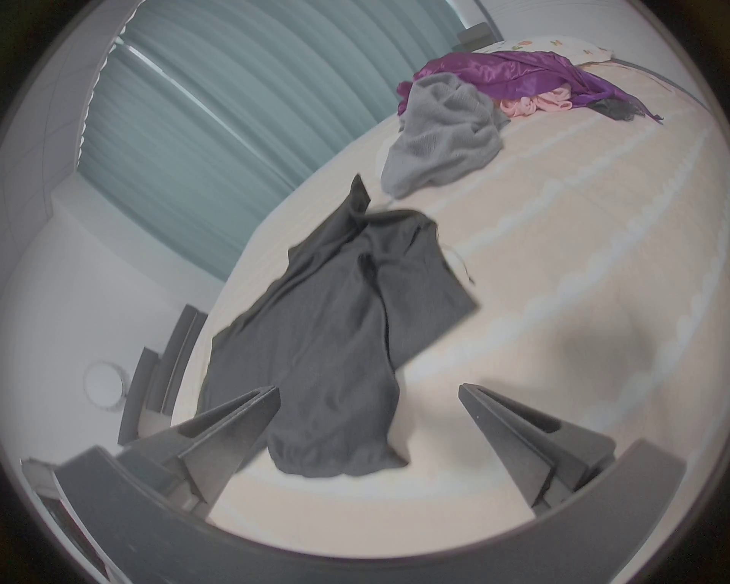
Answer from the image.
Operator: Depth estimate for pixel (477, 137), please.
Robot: It's 172 millimetres away.
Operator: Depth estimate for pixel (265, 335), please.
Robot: It's 290 millimetres away.
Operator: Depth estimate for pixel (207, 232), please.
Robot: It's 1645 millimetres away.
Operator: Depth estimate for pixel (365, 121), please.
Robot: It's 1057 millimetres away.
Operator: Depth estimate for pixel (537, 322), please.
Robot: It's 98 millimetres away.
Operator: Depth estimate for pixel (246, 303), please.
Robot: It's 455 millimetres away.
